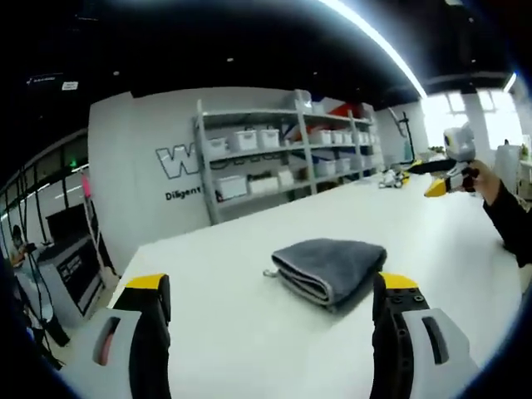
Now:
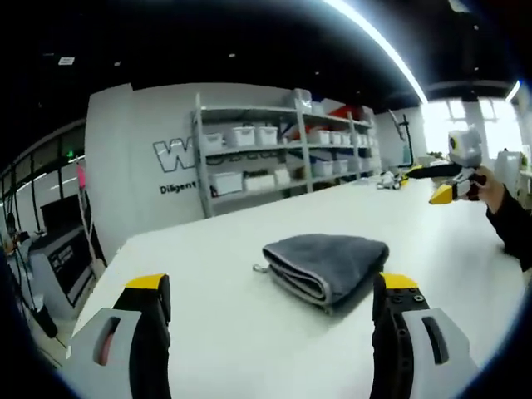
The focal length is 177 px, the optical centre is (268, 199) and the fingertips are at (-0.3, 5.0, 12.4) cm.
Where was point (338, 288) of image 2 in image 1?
[340, 290]
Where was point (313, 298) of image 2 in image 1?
[318, 298]
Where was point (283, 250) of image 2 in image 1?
[291, 256]
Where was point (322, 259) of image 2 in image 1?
[327, 263]
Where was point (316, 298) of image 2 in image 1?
[321, 299]
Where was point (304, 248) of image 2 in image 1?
[310, 254]
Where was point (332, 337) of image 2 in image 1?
[334, 335]
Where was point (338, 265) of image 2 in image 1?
[342, 267]
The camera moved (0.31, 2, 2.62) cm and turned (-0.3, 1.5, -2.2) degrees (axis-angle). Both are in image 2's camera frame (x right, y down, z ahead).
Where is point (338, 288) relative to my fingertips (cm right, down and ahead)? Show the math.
In image 1: (340, 290)
Lens distortion: too large to triangulate
Estimated depth ~ 19.4 cm
Right of the camera ~ 9.0 cm
Down from the camera ~ 11.5 cm
From the fingertips = (right, down, depth) - fingertips = (9.0, 11.5, 19.4) - (-0.3, 5.0, 12.4) = (9.3, 6.5, 7.0) cm
Between the fingers? no
